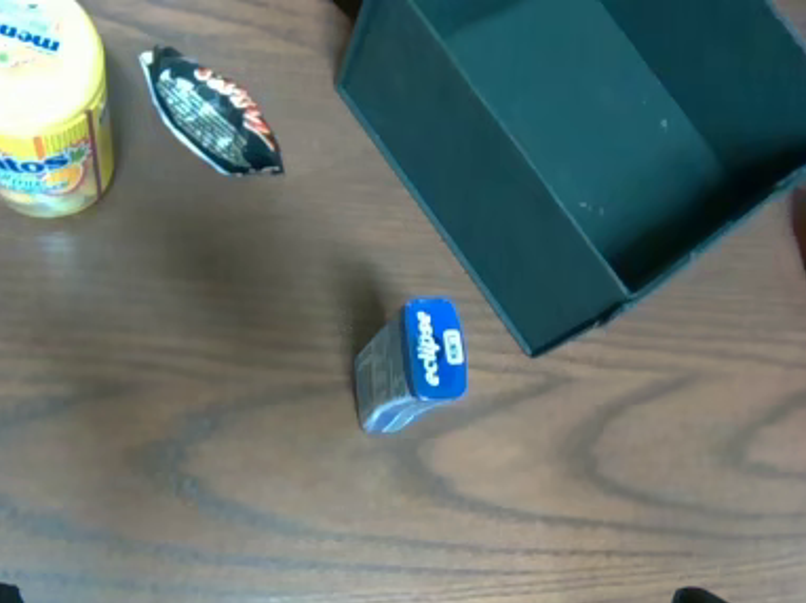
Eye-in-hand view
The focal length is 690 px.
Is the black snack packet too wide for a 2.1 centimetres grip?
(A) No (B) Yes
B
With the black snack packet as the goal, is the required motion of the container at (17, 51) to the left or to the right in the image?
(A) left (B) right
B
